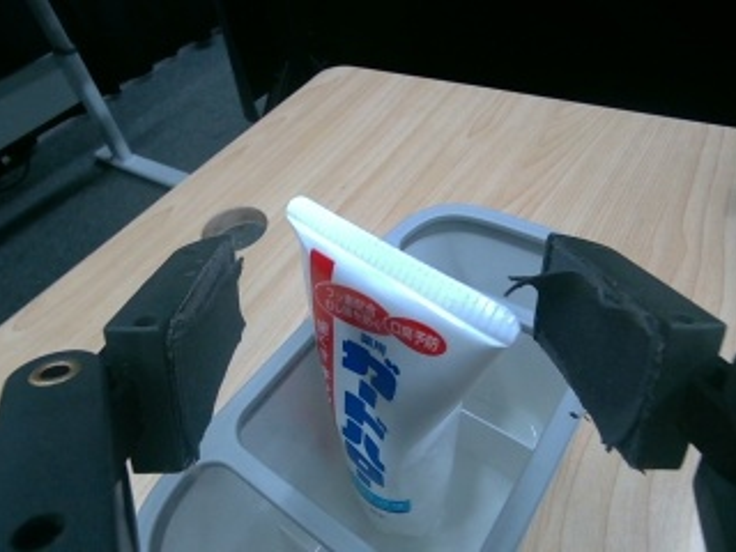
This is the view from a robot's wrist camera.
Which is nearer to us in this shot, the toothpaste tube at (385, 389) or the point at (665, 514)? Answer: In the depth comparison of the toothpaste tube at (385, 389) and the point at (665, 514), the closer one is the toothpaste tube at (385, 389).
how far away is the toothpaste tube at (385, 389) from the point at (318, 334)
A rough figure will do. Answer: The distance of the point at (318, 334) from the toothpaste tube at (385, 389) is about 0.03 metres.
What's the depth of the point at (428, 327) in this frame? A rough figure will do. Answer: Looking through the camera, the point at (428, 327) is about 0.10 metres away.
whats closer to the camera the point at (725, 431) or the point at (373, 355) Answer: Between the point at (725, 431) and the point at (373, 355), the one that comes first in depth is the point at (725, 431).
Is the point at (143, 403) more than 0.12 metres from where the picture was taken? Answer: Nope.
